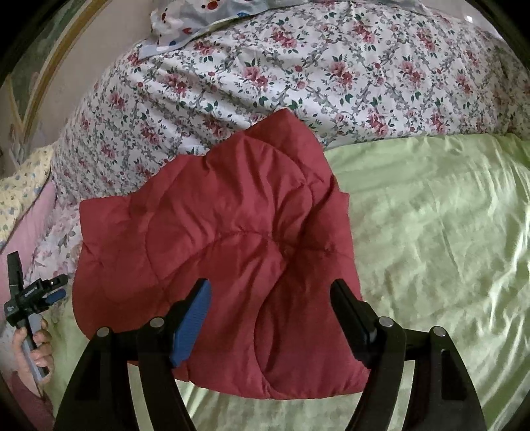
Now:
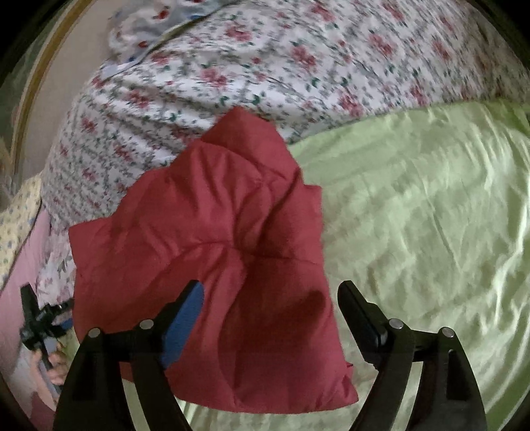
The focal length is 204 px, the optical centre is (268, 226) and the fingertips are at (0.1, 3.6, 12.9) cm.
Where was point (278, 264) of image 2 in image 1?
[321, 256]
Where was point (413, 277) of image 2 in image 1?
[423, 282]
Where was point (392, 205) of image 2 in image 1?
[408, 218]
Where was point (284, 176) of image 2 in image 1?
[323, 180]
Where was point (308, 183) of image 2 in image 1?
[340, 189]
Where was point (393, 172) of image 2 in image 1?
[411, 190]
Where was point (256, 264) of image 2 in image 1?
[297, 255]
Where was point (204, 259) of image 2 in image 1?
[242, 247]
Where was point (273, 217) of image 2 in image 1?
[314, 215]
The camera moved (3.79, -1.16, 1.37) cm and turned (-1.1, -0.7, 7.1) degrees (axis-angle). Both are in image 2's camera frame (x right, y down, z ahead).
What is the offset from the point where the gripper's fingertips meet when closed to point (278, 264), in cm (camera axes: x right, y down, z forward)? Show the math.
Same point in image 1: (321, 256)
Lens distortion: small
Without the rotation = (321, 256) rotated by (1.1, 0.7, -7.1) degrees = (327, 245)
Disparity in x = 327 - 278 = 49 px
Pixels from centre = 327 - 268 = 59 px
Depth = (focal length * move right - pixels from centre * move ahead) / disparity = (204 * 3.79 - 59 * 1.37) / 49 = (773.16 - 80.83) / 49 = 692.33 / 49 = 14.1 cm
Right of the camera = (x - centre x) * depth / focal length = (278 - 268) * 14.1 / 204 = 0.7 cm
Down from the camera = (y - centre y) * depth / focal length = (264 - 226) * 14.1 / 204 = 2.6 cm
From the fingertips = (right, down, depth) - fingertips = (0.7, 2.6, 14.1) - (0.1, 3.6, 12.9) = (0.6, -1.0, 1.2) cm
Between the fingers? maybe
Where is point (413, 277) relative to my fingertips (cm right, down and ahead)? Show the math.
Same point in image 1: (423, 282)
Lens distortion: too large to triangulate
Estimated depth ~ 14.4 cm
Right of the camera ~ 12.8 cm
Down from the camera ~ 4.5 cm
From the fingertips = (right, down, depth) - fingertips = (12.8, 4.5, 14.4) - (0.1, 3.6, 12.9) = (12.7, 0.9, 1.5) cm
Between the fingers? no
